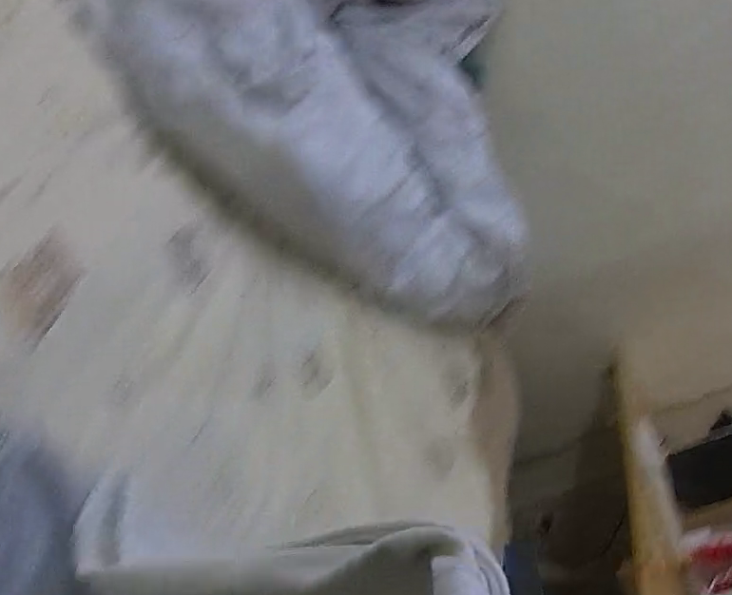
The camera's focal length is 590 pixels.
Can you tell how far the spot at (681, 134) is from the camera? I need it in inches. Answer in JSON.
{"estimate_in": 39.5}
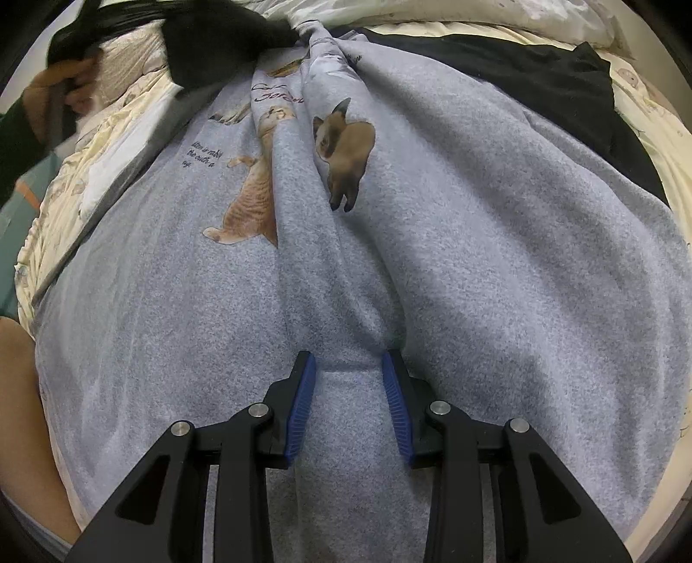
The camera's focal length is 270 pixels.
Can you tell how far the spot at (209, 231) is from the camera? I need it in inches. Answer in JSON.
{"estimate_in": 6.0}
